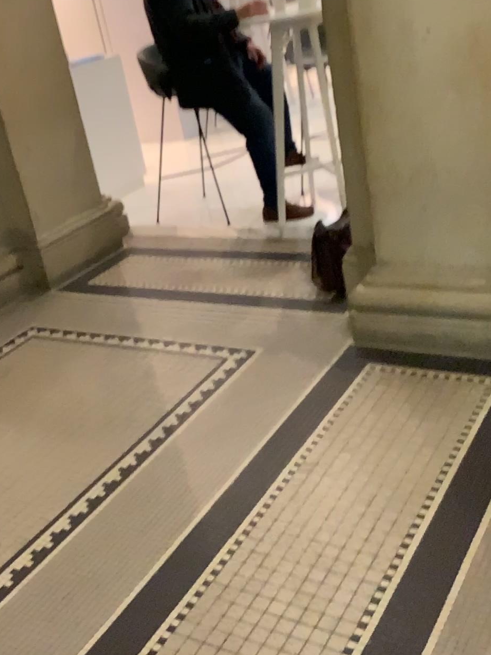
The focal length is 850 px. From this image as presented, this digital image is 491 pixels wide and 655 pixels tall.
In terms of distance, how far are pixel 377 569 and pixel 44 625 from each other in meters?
0.83

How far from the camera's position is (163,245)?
181 inches

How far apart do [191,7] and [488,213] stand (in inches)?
85.8

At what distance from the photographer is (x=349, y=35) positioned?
109 inches

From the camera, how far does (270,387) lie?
9.90 feet

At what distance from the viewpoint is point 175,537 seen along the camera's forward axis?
7.72 feet

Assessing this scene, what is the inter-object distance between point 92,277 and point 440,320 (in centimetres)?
207

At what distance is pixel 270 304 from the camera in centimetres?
368

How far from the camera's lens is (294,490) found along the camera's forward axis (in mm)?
2451

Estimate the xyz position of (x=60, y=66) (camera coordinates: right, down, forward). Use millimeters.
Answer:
(-950, -1339, 4288)

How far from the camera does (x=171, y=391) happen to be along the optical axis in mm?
3106

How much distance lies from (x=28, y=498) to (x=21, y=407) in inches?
24.8

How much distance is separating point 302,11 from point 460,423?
2278mm

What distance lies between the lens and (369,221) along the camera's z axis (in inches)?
121

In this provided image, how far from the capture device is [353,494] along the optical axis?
239cm

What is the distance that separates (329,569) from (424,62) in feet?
5.25

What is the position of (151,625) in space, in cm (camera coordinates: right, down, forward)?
(-23, 71, 207)

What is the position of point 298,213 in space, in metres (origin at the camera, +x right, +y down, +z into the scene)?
(0.28, -0.60, 4.45)
